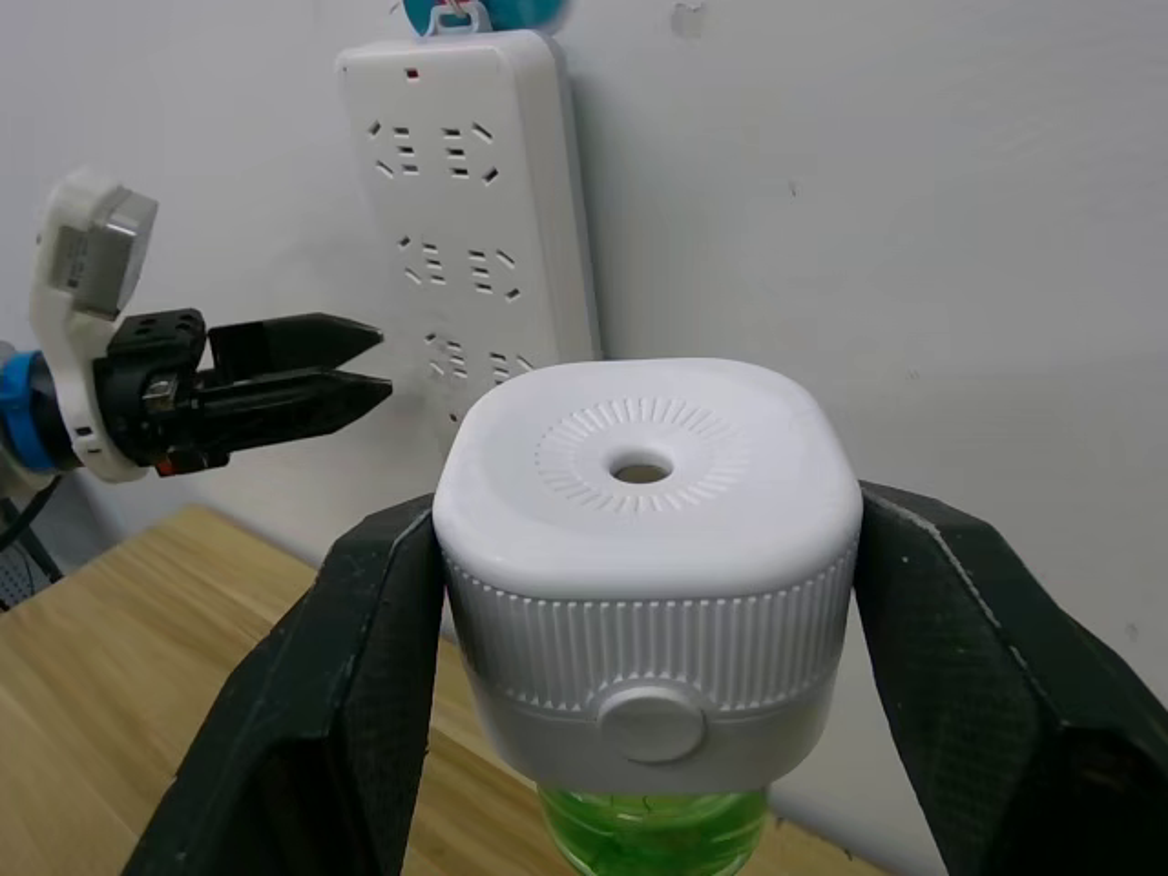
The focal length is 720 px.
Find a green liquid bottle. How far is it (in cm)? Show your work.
Position in the image: (646, 836)
Opposite edges: (552, 831), (759, 836)
Size in pixels = √((759 - 552)² + (836 - 831)²) = 207 px
Real size ≈ 3.1 cm
Depth = focal length × real size / size in pixels = 720 × 3.1 / 207 = 10.8 cm
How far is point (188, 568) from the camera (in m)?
0.581
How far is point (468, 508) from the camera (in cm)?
8.8
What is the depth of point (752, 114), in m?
0.212
